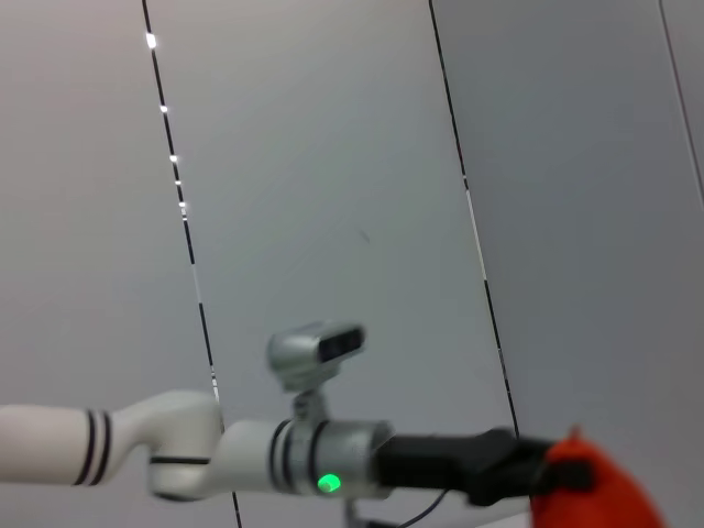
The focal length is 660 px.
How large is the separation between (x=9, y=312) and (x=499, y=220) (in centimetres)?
64.1

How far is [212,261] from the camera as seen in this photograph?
0.89 metres

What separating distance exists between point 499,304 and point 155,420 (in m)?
0.54

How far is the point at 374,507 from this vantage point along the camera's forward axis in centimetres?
92.4

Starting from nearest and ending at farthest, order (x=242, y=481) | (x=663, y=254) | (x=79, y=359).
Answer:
1. (x=242, y=481)
2. (x=663, y=254)
3. (x=79, y=359)

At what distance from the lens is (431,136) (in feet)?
3.21

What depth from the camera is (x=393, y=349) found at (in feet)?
3.07

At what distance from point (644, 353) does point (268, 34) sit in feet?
2.10

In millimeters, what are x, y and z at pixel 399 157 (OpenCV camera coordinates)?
(59, -156, 963)

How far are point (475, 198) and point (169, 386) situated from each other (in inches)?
19.63

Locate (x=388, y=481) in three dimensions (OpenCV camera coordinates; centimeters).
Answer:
(2.2, 16.4, 50.9)

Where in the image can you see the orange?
[598, 495]

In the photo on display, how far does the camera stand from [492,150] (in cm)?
90.8

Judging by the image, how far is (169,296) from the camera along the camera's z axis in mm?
878

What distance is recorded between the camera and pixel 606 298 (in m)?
0.74

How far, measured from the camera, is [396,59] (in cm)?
97.7

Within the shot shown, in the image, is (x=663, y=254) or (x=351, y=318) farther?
(x=351, y=318)

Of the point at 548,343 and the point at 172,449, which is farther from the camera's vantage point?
the point at 548,343
